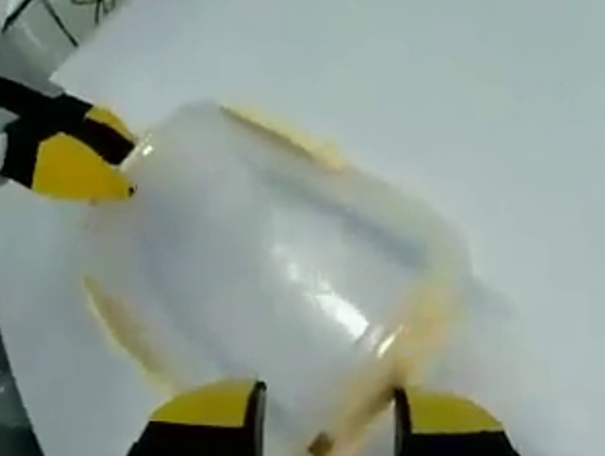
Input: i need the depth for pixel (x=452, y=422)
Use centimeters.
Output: It's about 9.0 cm away.
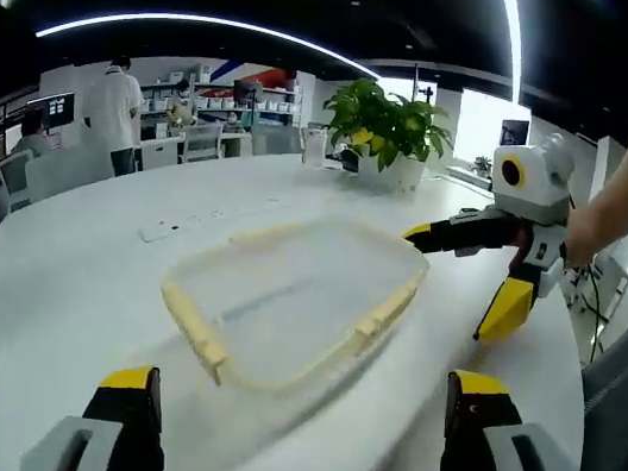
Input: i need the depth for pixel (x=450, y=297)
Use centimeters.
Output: It's about 26.3 cm away.
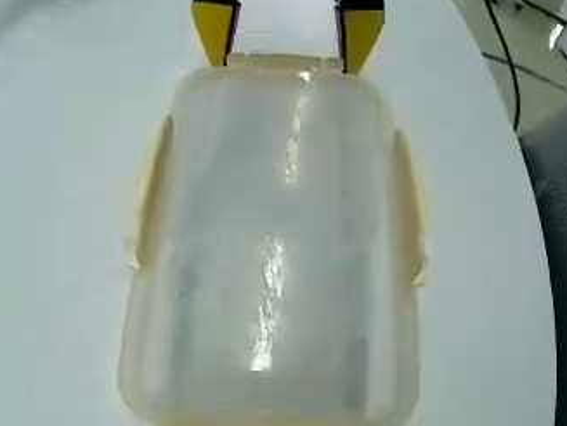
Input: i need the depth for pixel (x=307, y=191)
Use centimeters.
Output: It's about 19.9 cm away.
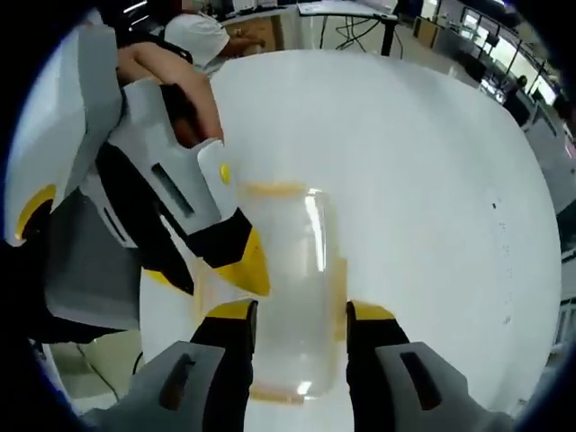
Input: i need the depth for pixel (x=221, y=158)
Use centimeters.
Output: It's about 6.5 cm away.
